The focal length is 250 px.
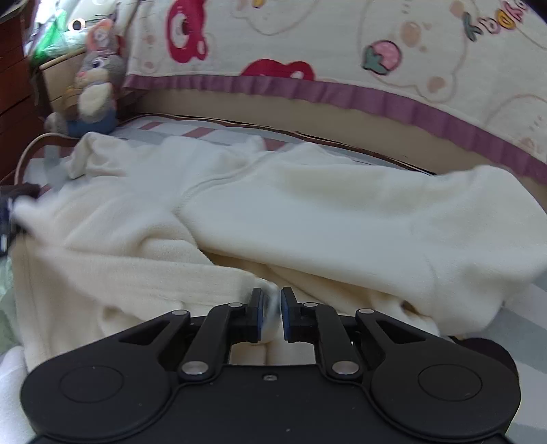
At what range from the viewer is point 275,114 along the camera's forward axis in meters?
0.531

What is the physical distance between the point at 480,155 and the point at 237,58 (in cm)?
53.9

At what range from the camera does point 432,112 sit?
328mm

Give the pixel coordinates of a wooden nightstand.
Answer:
(58, 79)

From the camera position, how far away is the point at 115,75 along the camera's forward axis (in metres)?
0.630

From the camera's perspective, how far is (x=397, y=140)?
0.403 m

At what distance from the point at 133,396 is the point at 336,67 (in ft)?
1.657

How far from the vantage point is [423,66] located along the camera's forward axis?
0.291 m

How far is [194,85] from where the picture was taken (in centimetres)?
60.6

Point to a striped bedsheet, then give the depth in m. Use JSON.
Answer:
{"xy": [212, 132], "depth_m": 0.574}

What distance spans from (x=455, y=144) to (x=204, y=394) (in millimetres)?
478

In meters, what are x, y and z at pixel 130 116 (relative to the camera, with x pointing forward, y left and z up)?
(0.816, 0.544, 0.458)

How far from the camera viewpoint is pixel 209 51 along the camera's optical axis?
509mm

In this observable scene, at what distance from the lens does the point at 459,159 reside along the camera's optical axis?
34.2cm

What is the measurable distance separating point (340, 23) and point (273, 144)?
0.278m

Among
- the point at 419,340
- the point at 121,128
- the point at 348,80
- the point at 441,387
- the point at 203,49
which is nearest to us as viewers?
the point at 441,387

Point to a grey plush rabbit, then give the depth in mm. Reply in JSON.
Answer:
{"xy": [97, 79], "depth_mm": 581}

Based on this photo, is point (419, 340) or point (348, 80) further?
point (348, 80)

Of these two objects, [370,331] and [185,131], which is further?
[185,131]

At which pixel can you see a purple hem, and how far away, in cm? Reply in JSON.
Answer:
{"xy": [341, 93], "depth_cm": 41.2}

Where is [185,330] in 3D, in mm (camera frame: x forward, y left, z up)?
(79, 29, -32)

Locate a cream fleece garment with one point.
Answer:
[308, 212]
